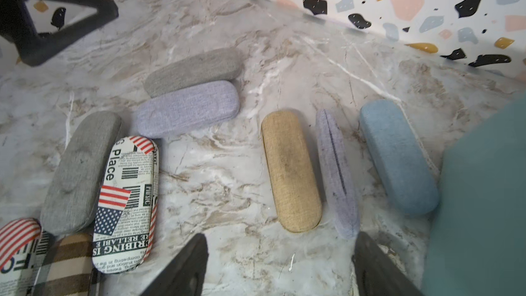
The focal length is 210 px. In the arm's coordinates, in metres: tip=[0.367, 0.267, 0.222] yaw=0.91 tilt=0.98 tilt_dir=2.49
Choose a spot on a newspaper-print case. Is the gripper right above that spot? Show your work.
Newspaper-print case: at (126, 210)
Spot straight below the gripper: (285, 250)
Offset right in the image ≈ -0.201 m
Offset up in the image ≈ 0.039 m
Image right, in the arm's axes = (cos(yaw), sin(yaw)) = (cos(0.91), sin(0.91)) = (0.614, 0.790)
Image up, in the arm's axes = (-sin(yaw), cos(yaw)) = (-0.790, 0.614)
Move = offset right × image right + offset up × image up = -0.201 × (0.614, 0.790) + 0.039 × (-0.790, 0.614) = (-0.154, -0.135) m
New position = tip + move = (0.367, 0.267) + (-0.154, -0.135) = (0.213, 0.132) m
Length of the move = √((-0.154)² + (-0.135)²) = 0.205 m
Lined up (within 0.02 m)? 0.205 ≥ 0.02, so no
